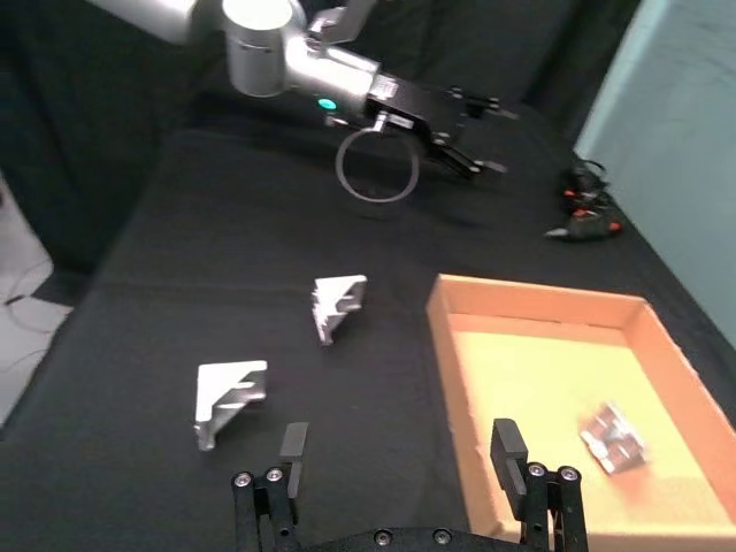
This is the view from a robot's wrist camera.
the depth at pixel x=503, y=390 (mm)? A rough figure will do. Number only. 354
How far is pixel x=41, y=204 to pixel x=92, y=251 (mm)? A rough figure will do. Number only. 164
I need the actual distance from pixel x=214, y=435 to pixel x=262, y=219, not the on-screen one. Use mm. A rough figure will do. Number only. 228
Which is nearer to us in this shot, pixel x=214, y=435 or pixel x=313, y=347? pixel x=214, y=435
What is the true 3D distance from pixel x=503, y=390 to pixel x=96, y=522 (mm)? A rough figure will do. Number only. 278
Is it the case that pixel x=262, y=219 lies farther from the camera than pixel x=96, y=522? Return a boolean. True
